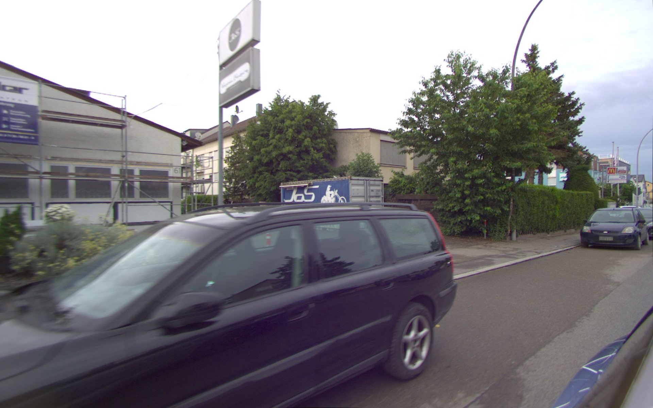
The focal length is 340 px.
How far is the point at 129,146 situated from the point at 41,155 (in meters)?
2.90

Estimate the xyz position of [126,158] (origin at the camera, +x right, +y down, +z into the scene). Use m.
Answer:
(-8.07, -1.67, 13.94)

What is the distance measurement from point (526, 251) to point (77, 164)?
52.8ft

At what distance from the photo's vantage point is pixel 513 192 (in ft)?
41.0

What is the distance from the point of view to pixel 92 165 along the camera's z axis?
1318 centimetres

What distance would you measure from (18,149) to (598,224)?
2090cm

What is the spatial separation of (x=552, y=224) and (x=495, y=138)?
701cm

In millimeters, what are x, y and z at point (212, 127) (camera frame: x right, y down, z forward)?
(-16154, -10346, 49801)

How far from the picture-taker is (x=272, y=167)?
2266 centimetres

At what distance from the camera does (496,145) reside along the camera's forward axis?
12060 millimetres

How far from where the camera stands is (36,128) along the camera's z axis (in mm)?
11244

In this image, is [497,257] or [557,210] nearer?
[497,257]

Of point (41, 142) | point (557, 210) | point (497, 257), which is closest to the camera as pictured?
point (497, 257)

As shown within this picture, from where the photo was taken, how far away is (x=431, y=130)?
12.9m

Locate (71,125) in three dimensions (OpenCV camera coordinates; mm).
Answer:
(-9445, -2692, 12713)

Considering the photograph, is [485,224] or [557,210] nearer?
[485,224]

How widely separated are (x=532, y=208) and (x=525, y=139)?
149 inches

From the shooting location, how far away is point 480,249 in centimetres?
1052

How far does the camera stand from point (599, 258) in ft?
31.0

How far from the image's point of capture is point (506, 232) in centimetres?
1332

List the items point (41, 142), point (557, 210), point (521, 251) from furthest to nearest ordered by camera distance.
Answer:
point (557, 210) → point (41, 142) → point (521, 251)

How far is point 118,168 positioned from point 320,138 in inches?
482
